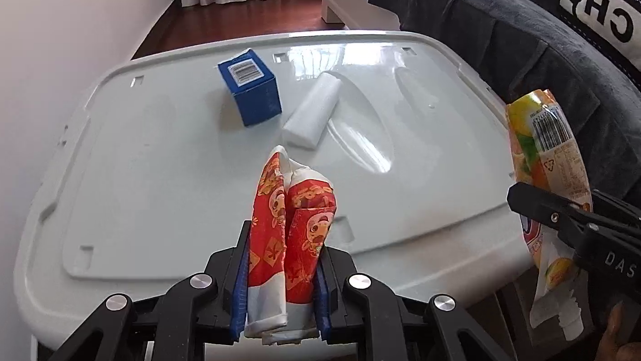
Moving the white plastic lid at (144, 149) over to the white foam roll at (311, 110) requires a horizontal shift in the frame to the right.
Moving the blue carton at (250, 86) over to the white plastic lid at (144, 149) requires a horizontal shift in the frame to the left.
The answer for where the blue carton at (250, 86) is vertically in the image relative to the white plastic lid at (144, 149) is up.
